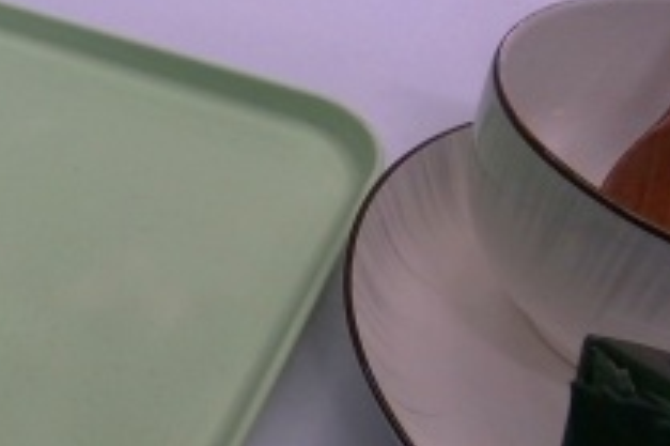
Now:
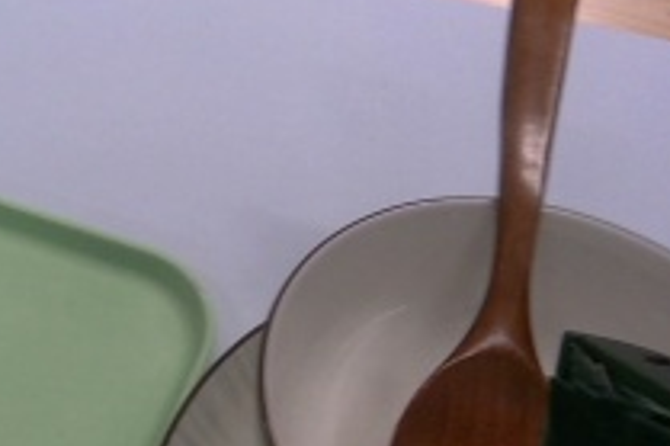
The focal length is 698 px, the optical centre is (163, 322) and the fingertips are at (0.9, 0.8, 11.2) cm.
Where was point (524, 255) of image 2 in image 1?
out of view
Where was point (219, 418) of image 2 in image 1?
[406, 208]
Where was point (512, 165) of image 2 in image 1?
out of view
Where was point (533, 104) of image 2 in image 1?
out of view
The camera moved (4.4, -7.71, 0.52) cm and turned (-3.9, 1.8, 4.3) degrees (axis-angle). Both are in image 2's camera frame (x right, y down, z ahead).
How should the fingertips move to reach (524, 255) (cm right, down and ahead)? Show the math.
Match in image 1: out of view, so can't triangulate
Depth by eye ~ 16.5 cm
Right of the camera = (x - centre x) * depth / focal length = (524 - 163) * 16.5 / 698 = 8.5 cm
Down from the camera = (y - centre y) * depth / focal length = (255 - 322) * 16.5 / 698 = -1.6 cm
From the fingertips = (right, down, depth) - fingertips = (8.5, -1.6, 16.5) - (0.9, 0.8, 11.2) = (7.6, -2.4, 5.3) cm
Would closing now pinch that exact spot? no
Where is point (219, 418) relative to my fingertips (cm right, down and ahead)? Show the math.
Match in image 1: (406, 208)
Lens distortion: small
Without the rotation = (406, 208) rotated by (3.9, -1.8, -4.3) degrees = (374, 143)
Disparity in y = 143 - 418 = -275 px
Pixels from centre = 143 - 322 = -179 px
Depth = (focal length * move down - pixels from centre * move ahead) / disparity = (698 * (-7.71) - (-179) * 0.52) / (-275) = (-5381.58 - (-93.08)) / (-275) = -5288.5 / (-275) = 19.2 cm
Right of the camera = (x - centre x) * depth / focal length = (219 - 163) * 19.2 / 698 = 1.5 cm
Down from the camera = (y - centre y) * depth / focal length = (418 - 322) * 19.2 / 698 = 2.6 cm
From the fingertips = (right, down, depth) - fingertips = (1.5, 2.6, 19.2) - (0.9, 0.8, 11.2) = (0.6, 1.8, 8.0) cm
Would closing now pinch that exact spot? no
